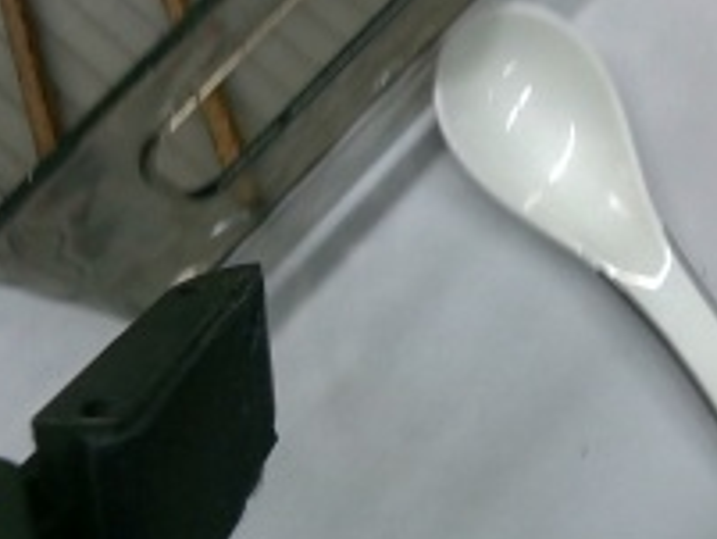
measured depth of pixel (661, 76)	19 cm.
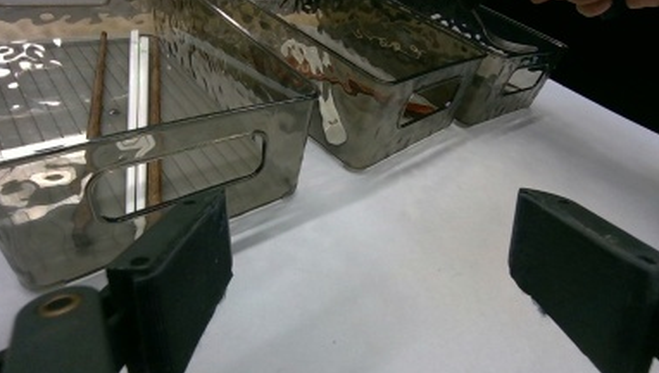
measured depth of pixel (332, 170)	28 cm.
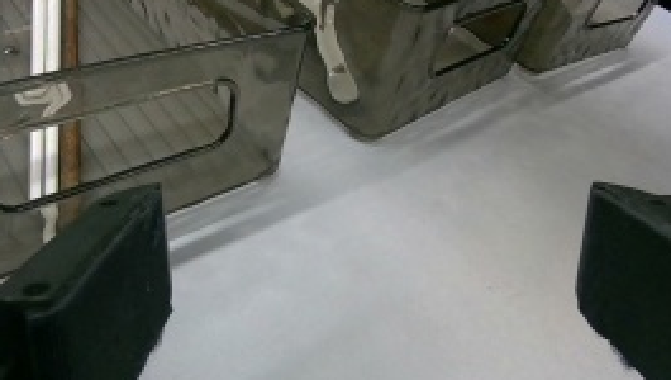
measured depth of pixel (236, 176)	23 cm.
